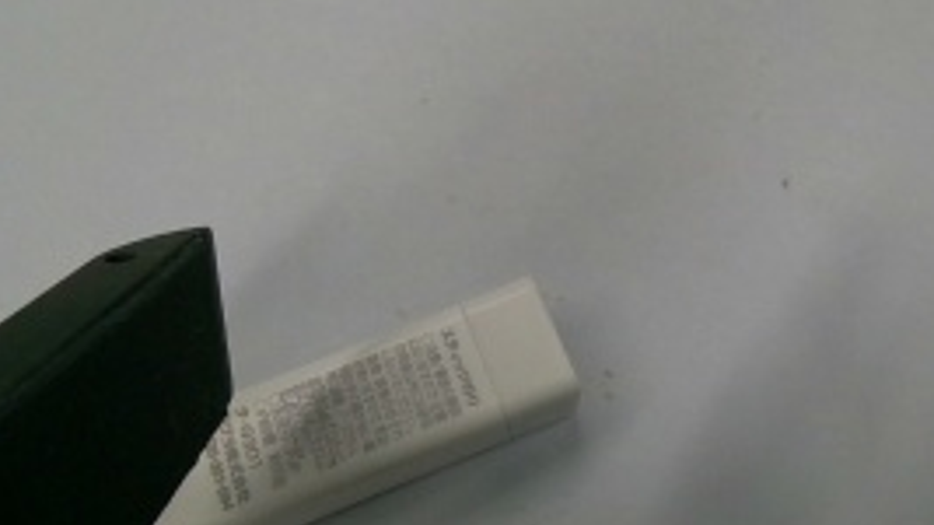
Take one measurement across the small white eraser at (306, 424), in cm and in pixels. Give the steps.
Actual size: about 2.2 cm
Opposite edges: (284, 375), (344, 509)
Size in the image = sqrt((344 - 284)^2 + (509 - 375)^2) = 147 px
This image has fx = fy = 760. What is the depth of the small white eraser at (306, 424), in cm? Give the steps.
Depth = focal length * actual size / size in the image = 760 * 2.2 / 147 = 11.4 cm
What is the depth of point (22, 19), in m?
0.163
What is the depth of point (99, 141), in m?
0.152
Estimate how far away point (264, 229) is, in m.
0.143
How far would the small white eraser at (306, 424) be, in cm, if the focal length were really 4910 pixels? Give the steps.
Depth = focal length * actual size / size in the image = 4910 * 2.2 / 147 = 73.5 cm
